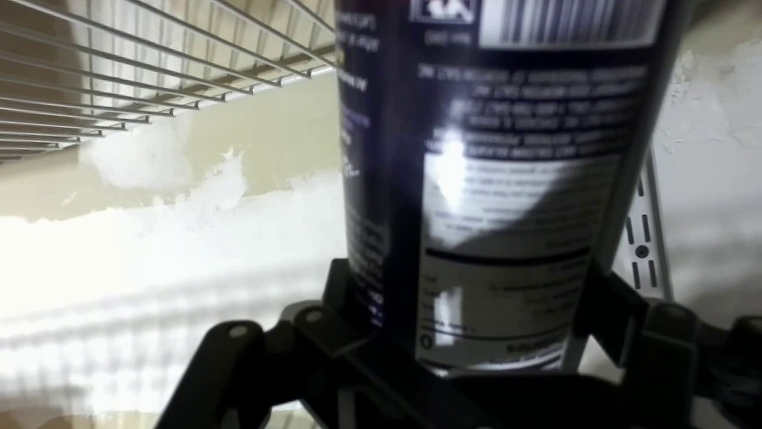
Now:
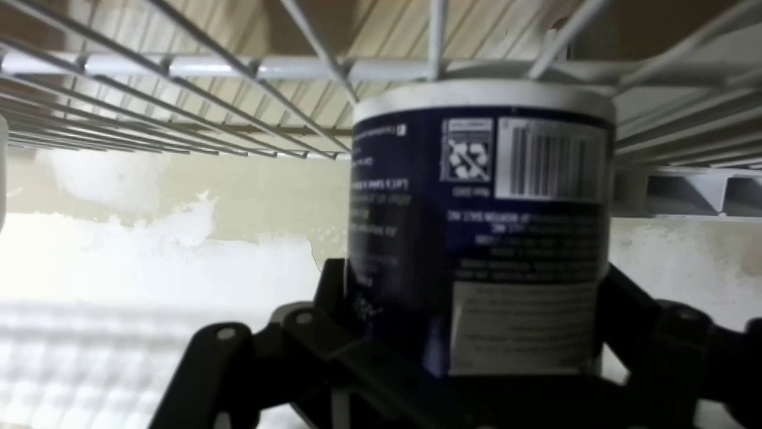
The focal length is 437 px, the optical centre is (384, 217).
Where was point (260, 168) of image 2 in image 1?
[274, 107]
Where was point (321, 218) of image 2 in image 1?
hidden
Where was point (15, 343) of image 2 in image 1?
[108, 337]
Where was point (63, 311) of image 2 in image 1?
[137, 299]
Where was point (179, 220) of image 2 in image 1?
[213, 185]
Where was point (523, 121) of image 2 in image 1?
out of view
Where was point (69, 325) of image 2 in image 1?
[145, 311]
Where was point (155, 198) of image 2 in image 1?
[186, 169]
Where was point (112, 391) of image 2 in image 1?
hidden
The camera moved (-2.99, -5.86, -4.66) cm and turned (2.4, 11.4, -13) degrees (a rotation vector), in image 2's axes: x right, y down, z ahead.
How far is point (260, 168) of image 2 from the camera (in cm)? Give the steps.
Match in image 1: (274, 107)
Lens distortion: small
With the camera's turn undone = (274, 107) rotated by (-2.4, -11.4, 13) degrees = (206, 86)
Disparity in y = 86 − 168 = -82 px
Pixels from centre = 86 − 217 = -131 px
Depth = (focal length × move down − pixels from centre × move ahead) ÷ disparity = (437 × (-5.86) − (-131) × (-4.66)) ÷ (-82) = (-2560.82 − 610.46) ÷ (-82) = -3171.28 ÷ (-82) = 38.7 cm
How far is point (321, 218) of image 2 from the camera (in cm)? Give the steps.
Match in image 1: hidden, so can't triangulate
Depth ≈ 39.5 cm
